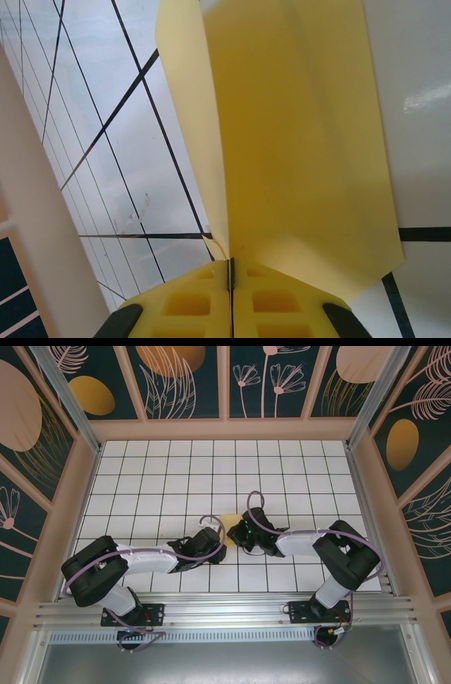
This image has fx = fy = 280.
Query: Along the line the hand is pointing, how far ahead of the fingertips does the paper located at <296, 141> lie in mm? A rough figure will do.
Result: about 20 mm
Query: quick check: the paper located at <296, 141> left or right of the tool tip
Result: right
